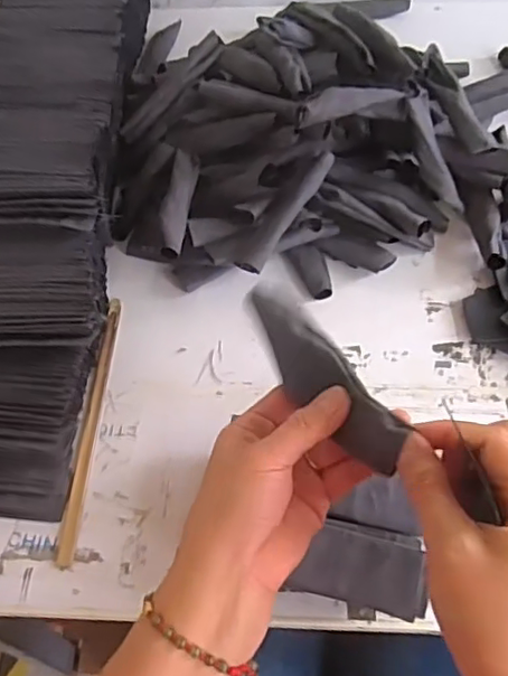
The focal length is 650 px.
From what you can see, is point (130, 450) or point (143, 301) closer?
point (130, 450)

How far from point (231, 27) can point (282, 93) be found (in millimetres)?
399

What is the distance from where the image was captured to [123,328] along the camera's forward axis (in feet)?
2.20

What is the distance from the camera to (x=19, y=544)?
0.55m

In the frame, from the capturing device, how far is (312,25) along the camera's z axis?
2.367 feet

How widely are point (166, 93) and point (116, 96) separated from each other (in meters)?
0.06

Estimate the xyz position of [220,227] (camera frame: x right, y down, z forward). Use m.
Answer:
(-0.034, -0.113, 0.665)

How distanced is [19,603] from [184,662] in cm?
25.9

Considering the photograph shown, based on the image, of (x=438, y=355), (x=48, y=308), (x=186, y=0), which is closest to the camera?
(x=48, y=308)

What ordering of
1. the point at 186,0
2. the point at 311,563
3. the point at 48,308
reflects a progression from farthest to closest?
the point at 186,0 → the point at 48,308 → the point at 311,563

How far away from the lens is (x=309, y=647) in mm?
610

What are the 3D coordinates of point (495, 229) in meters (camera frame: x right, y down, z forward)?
(0.246, -0.111, 0.678)

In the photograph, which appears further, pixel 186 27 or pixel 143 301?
pixel 186 27

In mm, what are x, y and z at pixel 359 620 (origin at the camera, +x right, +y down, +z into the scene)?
(82, 220, 516)

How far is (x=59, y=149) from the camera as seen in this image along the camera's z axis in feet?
2.08

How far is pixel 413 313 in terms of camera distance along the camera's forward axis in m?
0.68

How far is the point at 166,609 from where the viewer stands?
0.33 metres

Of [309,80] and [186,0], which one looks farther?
[186,0]

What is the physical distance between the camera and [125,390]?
0.63 m

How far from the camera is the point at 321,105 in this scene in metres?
0.62

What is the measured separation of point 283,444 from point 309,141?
0.41 meters

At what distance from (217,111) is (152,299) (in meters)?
0.21

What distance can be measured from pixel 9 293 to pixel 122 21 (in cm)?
36.6
